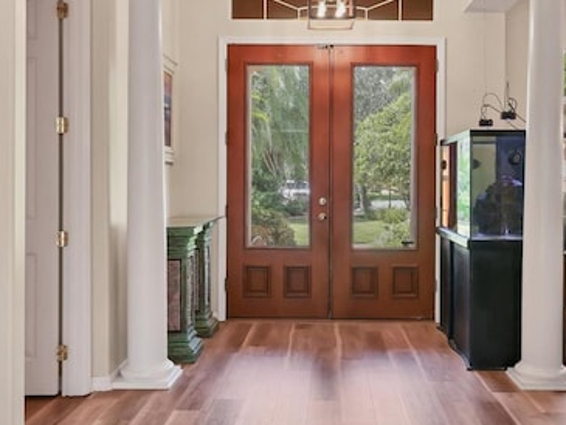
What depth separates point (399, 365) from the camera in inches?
186

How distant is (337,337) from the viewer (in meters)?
5.63

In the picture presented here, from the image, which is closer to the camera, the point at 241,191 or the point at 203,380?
the point at 203,380

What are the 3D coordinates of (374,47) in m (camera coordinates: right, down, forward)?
(0.82, -1.48, 6.20)

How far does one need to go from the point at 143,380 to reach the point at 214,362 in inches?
28.9

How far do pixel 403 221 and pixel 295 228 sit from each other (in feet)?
3.22

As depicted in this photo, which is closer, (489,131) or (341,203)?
(489,131)

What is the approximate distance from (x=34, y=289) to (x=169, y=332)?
113 cm

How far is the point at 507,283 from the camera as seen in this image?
15.0 feet

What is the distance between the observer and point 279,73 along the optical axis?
628 centimetres

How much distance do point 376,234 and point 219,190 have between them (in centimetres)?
146

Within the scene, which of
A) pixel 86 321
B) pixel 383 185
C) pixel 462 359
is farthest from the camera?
pixel 383 185

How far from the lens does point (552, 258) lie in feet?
13.5

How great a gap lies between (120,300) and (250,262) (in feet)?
6.74

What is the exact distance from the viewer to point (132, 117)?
4189 millimetres

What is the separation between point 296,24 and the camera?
20.4 feet

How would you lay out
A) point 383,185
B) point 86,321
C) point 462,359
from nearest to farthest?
point 86,321 < point 462,359 < point 383,185

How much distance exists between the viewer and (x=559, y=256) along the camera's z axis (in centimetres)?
414

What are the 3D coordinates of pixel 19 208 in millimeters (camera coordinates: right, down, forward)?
(-1082, -17, 2948)

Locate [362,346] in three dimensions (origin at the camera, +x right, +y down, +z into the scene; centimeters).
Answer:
(60, 102, 528)

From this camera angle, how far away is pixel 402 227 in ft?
20.5

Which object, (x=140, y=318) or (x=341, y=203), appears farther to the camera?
(x=341, y=203)

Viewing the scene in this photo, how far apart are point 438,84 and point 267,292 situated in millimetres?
2414
